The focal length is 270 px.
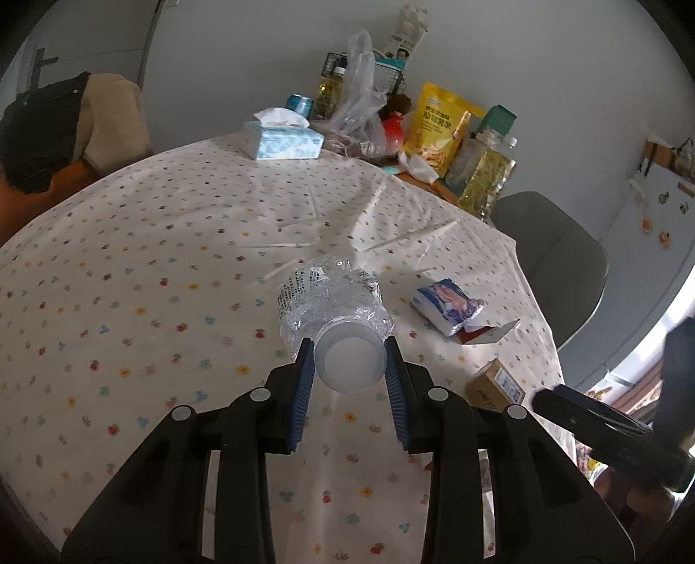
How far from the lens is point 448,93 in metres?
0.613

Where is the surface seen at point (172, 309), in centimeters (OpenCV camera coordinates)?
(-12.6, 2.3, 16.2)

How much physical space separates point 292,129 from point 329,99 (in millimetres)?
333

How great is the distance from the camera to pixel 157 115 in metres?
1.023

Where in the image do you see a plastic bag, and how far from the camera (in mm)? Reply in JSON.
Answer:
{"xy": [361, 109], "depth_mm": 577}

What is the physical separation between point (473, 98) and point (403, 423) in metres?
1.063

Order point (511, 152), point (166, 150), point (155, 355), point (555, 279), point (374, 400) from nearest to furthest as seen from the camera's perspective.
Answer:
1. point (155, 355)
2. point (374, 400)
3. point (511, 152)
4. point (555, 279)
5. point (166, 150)

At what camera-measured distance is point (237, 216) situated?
0.268 m

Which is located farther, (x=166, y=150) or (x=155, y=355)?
(x=166, y=150)

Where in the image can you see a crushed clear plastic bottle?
[326,299]

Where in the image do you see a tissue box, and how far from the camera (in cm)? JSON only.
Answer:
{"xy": [281, 140], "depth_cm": 41.2}

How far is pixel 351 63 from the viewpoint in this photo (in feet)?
1.765

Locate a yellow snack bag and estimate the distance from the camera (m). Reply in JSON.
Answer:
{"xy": [442, 121], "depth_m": 0.664}

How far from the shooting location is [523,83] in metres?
0.628

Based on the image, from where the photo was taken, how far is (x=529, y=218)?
0.687 meters

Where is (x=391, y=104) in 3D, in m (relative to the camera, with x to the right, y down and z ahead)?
(0.154, -0.607, 0.785)

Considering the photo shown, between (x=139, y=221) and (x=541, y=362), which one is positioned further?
(x=541, y=362)

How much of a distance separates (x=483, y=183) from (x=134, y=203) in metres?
0.661

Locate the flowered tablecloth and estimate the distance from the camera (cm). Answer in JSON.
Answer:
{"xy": [174, 260], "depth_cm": 19.4}

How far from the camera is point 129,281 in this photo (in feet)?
0.525

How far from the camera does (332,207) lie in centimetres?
36.0

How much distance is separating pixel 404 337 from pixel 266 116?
0.425 m
